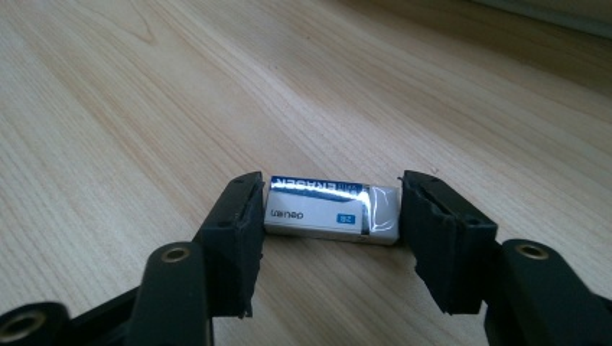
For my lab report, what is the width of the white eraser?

1.9 centimeters

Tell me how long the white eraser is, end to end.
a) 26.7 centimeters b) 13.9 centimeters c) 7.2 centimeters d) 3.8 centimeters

d)

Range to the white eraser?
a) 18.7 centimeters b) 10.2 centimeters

b)

